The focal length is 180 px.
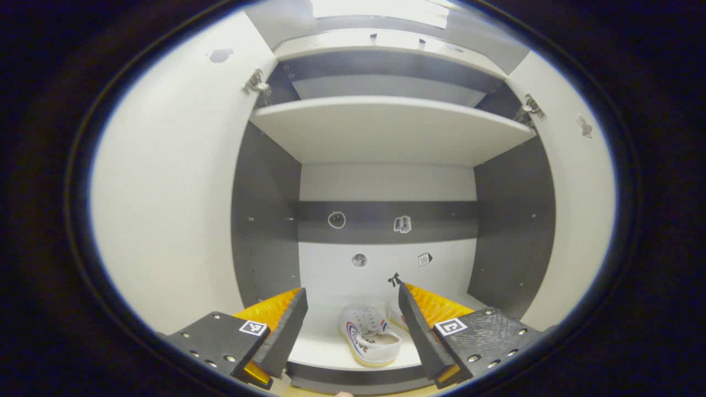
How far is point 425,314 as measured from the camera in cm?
8.2

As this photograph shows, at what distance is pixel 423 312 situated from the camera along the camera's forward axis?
84 mm

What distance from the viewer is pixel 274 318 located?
77 mm
